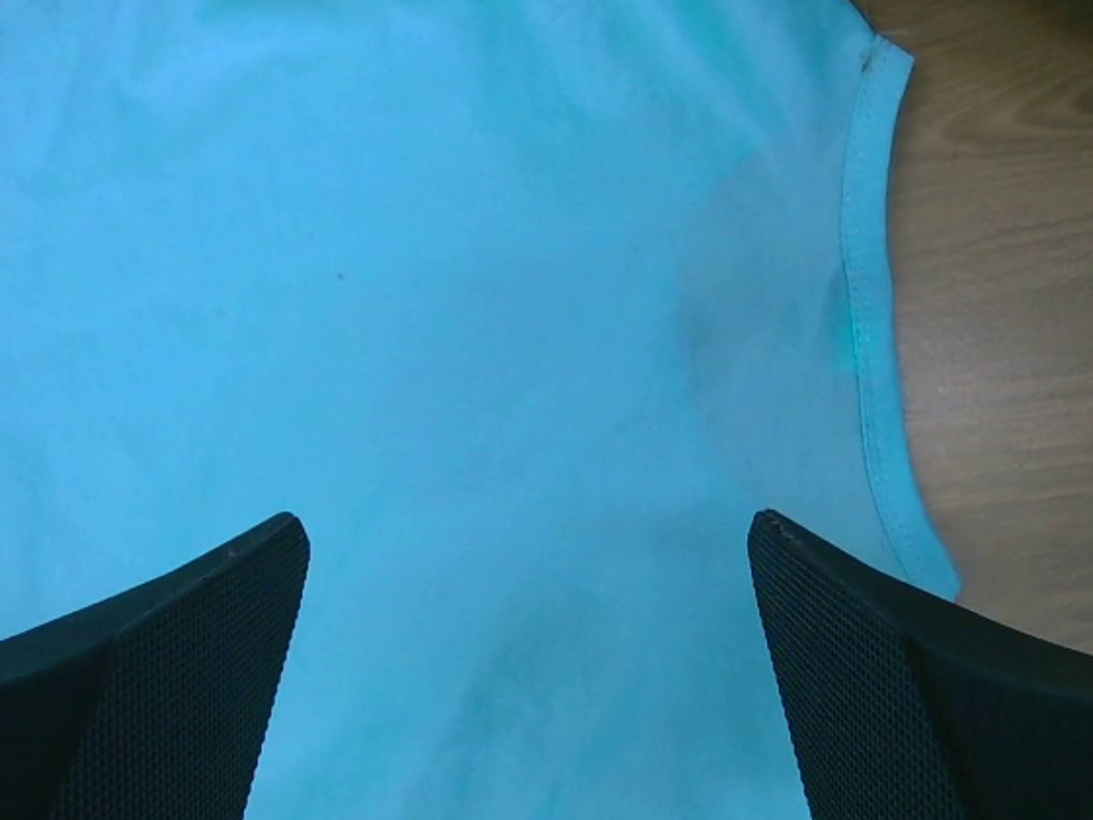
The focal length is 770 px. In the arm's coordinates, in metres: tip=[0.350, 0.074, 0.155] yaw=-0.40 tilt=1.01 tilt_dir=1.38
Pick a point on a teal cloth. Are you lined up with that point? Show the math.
Teal cloth: at (477, 262)
Spot straight below the gripper: (661, 517)
Gap right in the image ~ -0.072 m
Gap up in the image ~ 0.103 m
Image right, in the arm's axes = (cos(yaw), sin(yaw)) = (cos(-0.40), sin(-0.40)) = (0.921, -0.389)
Image up, in the arm's axes = (-sin(yaw), cos(yaw)) = (0.389, 0.921)
Move = gap right * image right + gap up * image up = -0.072 * (0.921, -0.389) + 0.103 * (0.389, 0.921) = (-0.026, 0.123) m
New position = tip + move = (0.350, 0.074) + (-0.026, 0.123) = (0.324, 0.197) m
Length of the move = sqrt((-0.026)**2 + 0.123**2) = 0.126 m
Lined up (within 0.02 m)? 0.126 >= 0.02, so no
